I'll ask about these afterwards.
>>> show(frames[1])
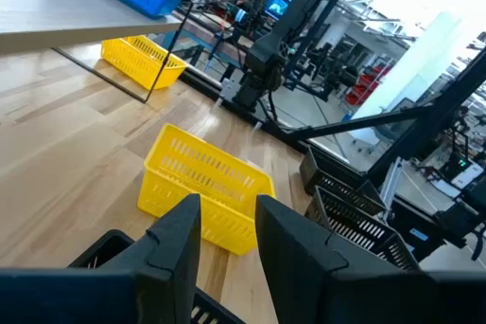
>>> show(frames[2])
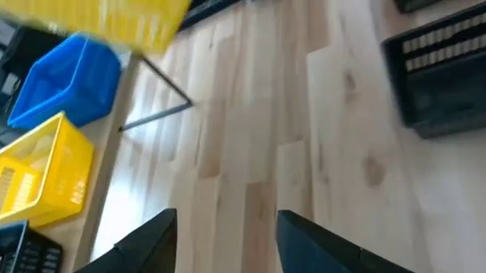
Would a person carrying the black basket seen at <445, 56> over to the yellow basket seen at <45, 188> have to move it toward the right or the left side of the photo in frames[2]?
left
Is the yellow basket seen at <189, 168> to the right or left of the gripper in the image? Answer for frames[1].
left
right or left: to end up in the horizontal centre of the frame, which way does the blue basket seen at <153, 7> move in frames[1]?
right
